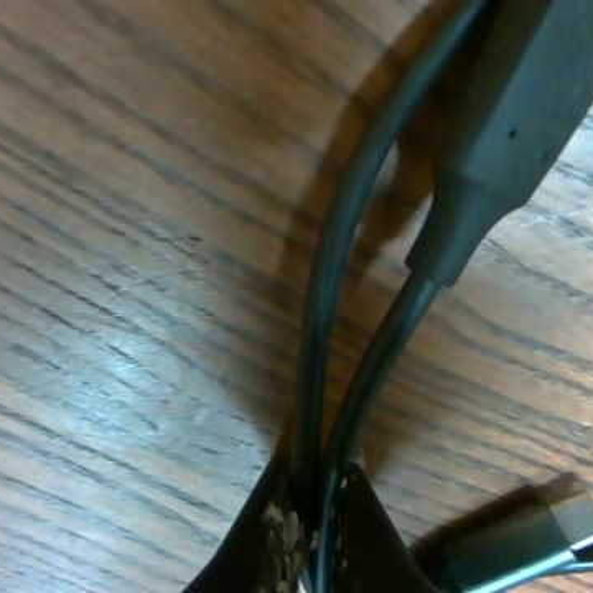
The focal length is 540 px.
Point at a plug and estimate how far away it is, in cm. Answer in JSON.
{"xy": [559, 42], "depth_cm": 5.7}
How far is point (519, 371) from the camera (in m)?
0.087
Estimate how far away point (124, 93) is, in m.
0.070
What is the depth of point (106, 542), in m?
0.104
